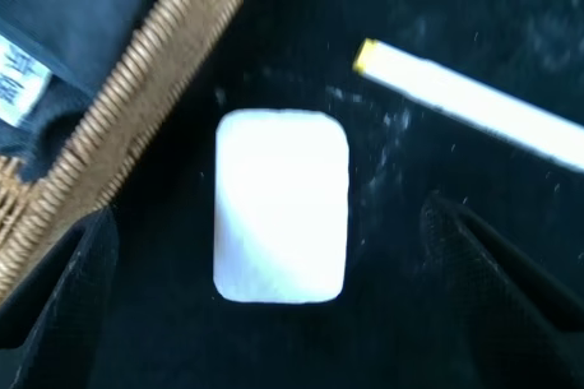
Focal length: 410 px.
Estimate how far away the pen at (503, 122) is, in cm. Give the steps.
Physical span ≈ 2.0 cm
Edges: (497, 137), (514, 97)
Span in pixels = sqrt((514 - 497)^2 + (137 - 97)^2) = 43 px
Distance from the camera = focal length * physical span / span in pixels = 410 * 2.0 / 43 = 19.1 cm
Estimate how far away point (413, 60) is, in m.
0.191
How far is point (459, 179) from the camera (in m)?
0.203
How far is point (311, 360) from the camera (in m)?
0.208
